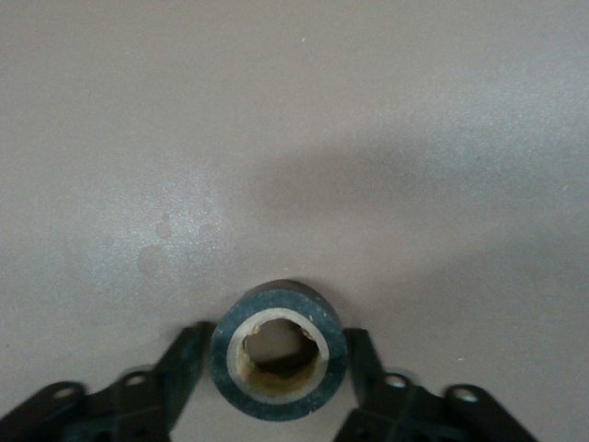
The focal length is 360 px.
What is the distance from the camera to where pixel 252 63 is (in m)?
0.144

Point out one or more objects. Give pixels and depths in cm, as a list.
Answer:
- black tape roll (276, 411): 13.6 cm

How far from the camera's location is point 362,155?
14.5 cm

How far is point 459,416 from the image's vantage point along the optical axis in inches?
3.76

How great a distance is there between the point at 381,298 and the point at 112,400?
0.102 metres

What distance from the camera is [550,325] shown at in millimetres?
146

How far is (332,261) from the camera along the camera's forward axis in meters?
0.148

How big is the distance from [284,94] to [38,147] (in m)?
0.107

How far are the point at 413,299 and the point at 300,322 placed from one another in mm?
50

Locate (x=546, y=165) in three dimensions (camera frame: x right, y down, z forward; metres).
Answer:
(0.100, -0.024, 0.142)

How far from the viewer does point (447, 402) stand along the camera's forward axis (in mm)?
102

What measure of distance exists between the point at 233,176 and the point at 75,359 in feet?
0.351

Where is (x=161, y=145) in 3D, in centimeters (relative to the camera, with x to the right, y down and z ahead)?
(-5.7, -3.3, 14.8)

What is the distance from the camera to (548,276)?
0.476 ft

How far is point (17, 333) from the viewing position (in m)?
0.156
